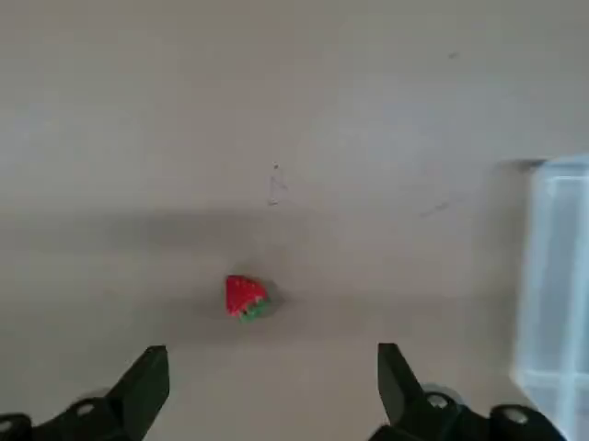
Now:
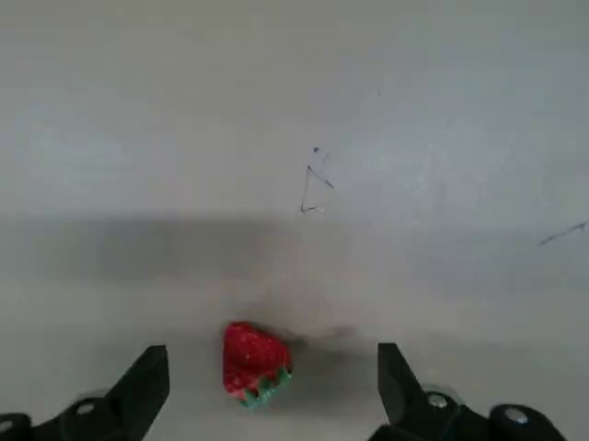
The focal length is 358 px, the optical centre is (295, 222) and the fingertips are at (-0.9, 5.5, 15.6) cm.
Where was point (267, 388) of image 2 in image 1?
[252, 310]
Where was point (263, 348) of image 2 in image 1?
[249, 286]
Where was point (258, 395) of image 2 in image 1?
[247, 314]
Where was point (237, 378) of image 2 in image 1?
[234, 304]
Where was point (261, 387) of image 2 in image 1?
[249, 309]
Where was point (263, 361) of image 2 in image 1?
[250, 294]
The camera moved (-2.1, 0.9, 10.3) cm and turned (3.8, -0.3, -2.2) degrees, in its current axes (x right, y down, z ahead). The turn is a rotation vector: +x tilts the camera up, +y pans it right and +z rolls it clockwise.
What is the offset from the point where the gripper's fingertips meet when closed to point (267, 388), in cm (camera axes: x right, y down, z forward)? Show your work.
Same point in image 1: (252, 310)
Lens distortion: small
With the camera's turn undone = (252, 310) rotated by (-3.8, 0.3, 2.2) degrees = (249, 334)
Shift in y = 334 - 388 = -54 px
Pixels from centre = 334 - 222 = 112 px
Depth = (focal length * move down - pixels from centre * move ahead) / shift = (358 * 0.9 - 112 * 10.3) / (-54) = (322.2 - 1153.6) / (-54) = -831.4 / (-54) = 15.4 cm
Right of the camera = (x - centre x) * depth / focal length = (267 - 295) * 15.4 / 358 = -1.2 cm
Down from the camera = (y - centre y) * depth / focal length = (388 - 222) * 15.4 / 358 = 7.1 cm
Offset = (right, down, depth) - fingertips = (-1.2, 7.1, 15.4) - (-0.9, 5.5, 15.6) = (-0.3, 1.6, -0.2) cm
Would the fingertips close on that exact spot? maybe
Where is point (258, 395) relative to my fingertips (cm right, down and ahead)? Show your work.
Same point in image 1: (247, 314)
Lens distortion: small
With the camera's turn undone = (247, 314) rotated by (-3.8, 0.3, 2.2) degrees = (244, 338)
Shift in y = 338 - 395 = -57 px
Pixels from centre = 338 - 222 = 116 px
Depth = (focal length * move down - pixels from centre * move ahead) / shift = (358 * 0.9 - 116 * 10.3) / (-57) = (322.2 - 1194.8) / (-57) = -872.6 / (-57) = 15.3 cm
Right of the camera ~ -1.6 cm
Down from the camera ~ 7.5 cm
Offset = (right, down, depth) - fingertips = (-1.6, 7.5, 15.3) - (-0.9, 5.5, 15.6) = (-0.7, 2.0, -0.3) cm
Would the fingertips close on that exact spot? no
